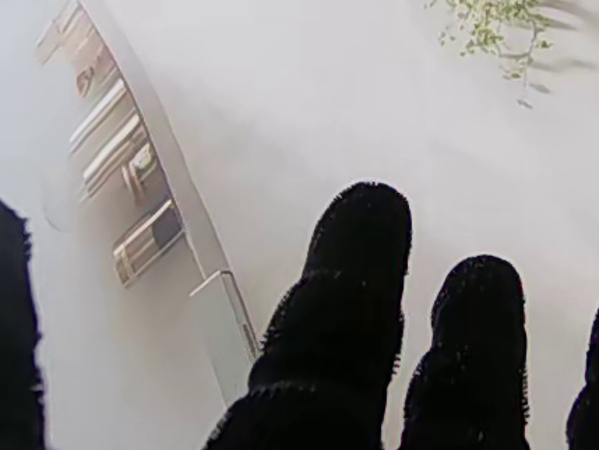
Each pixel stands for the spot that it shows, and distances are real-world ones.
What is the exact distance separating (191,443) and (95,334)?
8.66 inches

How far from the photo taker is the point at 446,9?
0.757m

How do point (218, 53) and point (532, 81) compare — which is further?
point (218, 53)

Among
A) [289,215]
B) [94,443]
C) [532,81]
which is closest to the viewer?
[532,81]

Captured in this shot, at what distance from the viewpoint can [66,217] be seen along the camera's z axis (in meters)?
1.108

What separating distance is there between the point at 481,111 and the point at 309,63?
0.765ft

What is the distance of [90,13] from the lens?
3.751ft

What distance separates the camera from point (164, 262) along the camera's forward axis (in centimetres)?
97.5

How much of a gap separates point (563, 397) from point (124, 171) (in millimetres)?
645

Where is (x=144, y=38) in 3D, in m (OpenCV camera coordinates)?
(-0.209, -0.257, 1.058)

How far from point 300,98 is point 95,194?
357mm

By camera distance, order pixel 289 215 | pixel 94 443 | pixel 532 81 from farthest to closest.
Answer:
pixel 94 443
pixel 289 215
pixel 532 81

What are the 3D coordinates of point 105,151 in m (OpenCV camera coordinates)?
(-0.259, -0.103, 1.077)

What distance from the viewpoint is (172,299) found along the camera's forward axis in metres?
0.954

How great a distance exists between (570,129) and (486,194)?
0.100 metres

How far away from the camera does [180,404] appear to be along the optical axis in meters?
0.917

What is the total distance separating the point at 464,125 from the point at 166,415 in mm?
480

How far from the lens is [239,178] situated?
3.010ft

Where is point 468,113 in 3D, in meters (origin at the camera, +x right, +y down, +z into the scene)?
(0.167, -0.109, 0.730)

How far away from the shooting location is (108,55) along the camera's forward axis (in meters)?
1.101

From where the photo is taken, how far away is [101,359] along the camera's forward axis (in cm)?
101.8

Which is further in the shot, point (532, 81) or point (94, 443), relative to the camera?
point (94, 443)

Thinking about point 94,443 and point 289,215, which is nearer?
point 289,215
